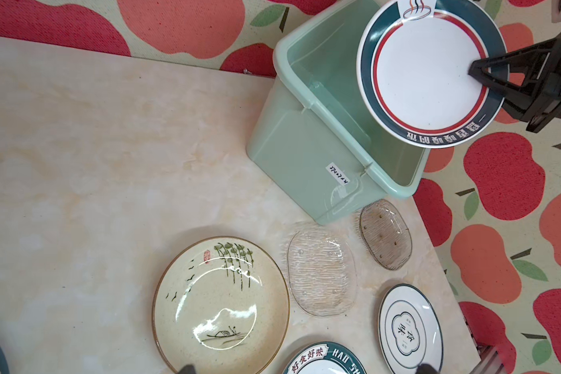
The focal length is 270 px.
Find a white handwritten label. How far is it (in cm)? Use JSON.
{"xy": [333, 170], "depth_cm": 39.8}
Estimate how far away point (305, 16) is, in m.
0.519
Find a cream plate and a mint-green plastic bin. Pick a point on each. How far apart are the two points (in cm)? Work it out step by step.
Cream plate: at (221, 300), depth ~ 37.5 cm
Mint-green plastic bin: at (320, 145), depth ~ 37.6 cm
Gap across the image ~ 24.5 cm
Depth gap = 37.6 - 37.5 = 0.1 cm
Total distance = sqrt(gap across the image**2 + depth gap**2) = sqrt(24.5**2 + 0.1**2) = 24.5 cm
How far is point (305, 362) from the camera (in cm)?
40.7
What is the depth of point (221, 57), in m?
0.521
